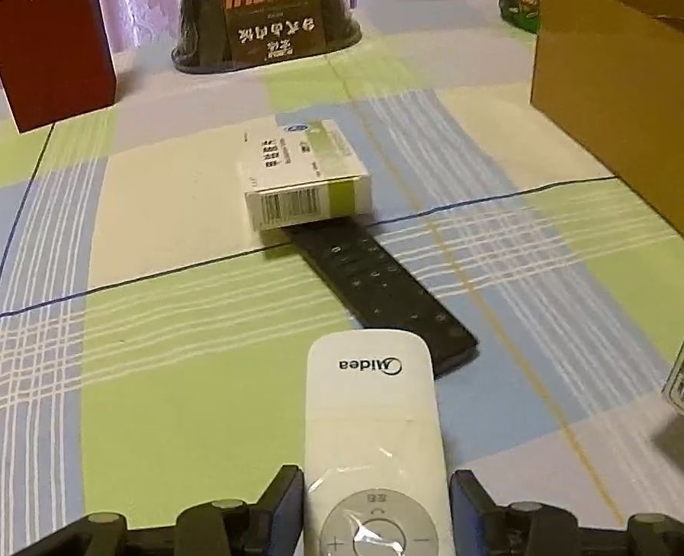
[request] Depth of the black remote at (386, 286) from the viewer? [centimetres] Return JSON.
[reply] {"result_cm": 29.3}
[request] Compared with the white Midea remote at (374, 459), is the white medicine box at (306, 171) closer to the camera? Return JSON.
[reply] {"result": false}
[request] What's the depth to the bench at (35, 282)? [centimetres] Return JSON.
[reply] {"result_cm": 33.5}
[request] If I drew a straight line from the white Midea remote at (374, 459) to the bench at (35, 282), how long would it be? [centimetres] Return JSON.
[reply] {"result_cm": 28.3}
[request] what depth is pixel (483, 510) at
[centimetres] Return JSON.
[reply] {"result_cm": 10.3}
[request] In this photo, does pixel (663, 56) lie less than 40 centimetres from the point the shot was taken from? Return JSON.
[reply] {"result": true}
